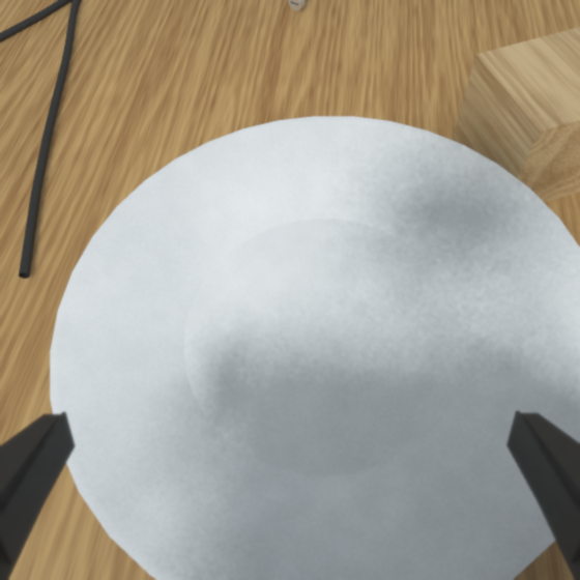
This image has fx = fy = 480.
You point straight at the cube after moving 3 inches right and 2 inches up.
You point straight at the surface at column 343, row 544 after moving 1 inch right and 2 inches down.
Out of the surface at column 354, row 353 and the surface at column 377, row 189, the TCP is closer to the surface at column 354, row 353.
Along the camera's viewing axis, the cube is 6 inches out.
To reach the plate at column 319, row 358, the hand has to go right.
